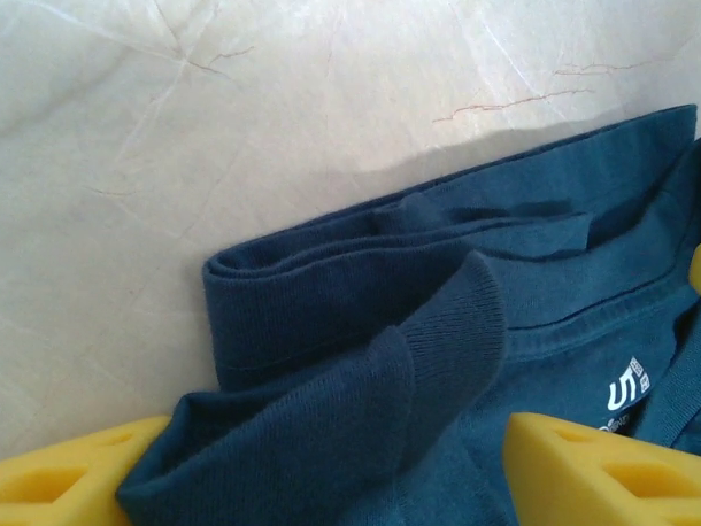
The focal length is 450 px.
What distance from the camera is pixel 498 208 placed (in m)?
0.13

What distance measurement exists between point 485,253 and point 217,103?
0.235 feet

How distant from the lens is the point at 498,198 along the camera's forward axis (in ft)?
0.42

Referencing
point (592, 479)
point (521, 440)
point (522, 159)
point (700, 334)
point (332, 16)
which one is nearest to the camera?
point (592, 479)

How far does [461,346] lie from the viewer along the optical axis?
8.4 centimetres

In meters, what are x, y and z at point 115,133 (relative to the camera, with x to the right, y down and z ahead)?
(-0.045, -0.025, 0.085)

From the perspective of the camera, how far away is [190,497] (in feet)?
0.23

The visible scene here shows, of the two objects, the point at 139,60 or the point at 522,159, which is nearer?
the point at 139,60

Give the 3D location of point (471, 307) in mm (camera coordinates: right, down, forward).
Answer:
(23, 9, 88)

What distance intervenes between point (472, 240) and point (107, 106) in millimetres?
84

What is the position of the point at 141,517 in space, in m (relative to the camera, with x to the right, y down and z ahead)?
(-0.033, 0.040, 0.069)

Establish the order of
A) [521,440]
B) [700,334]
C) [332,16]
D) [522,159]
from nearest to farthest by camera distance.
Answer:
[521,440]
[332,16]
[522,159]
[700,334]

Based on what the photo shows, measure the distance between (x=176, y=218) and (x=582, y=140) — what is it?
0.12m

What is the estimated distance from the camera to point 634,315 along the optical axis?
0.467ft

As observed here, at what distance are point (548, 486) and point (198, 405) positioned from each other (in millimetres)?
67

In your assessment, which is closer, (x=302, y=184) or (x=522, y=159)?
(x=302, y=184)

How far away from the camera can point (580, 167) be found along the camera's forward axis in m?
0.14

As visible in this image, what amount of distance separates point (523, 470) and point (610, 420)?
0.243 feet

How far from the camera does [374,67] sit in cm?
11.3

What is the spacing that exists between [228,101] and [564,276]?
0.10 m

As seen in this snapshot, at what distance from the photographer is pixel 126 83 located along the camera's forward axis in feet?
0.28

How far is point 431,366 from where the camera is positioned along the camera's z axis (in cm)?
8.2
